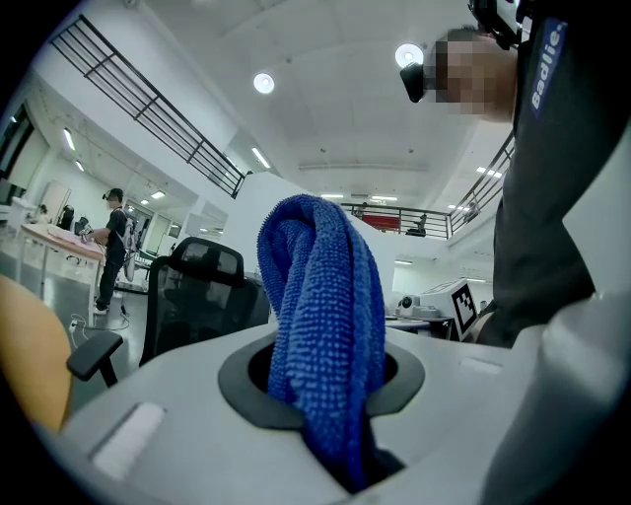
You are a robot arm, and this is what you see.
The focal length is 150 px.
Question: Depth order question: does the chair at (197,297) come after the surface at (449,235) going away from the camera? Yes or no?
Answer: No.

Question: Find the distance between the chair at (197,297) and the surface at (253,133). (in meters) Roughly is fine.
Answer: 4.92

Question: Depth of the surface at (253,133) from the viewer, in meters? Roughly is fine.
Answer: 3.59

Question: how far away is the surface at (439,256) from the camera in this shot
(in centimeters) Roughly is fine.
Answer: 311

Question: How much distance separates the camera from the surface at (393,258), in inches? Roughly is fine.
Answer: 83

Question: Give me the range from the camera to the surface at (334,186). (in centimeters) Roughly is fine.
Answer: 649

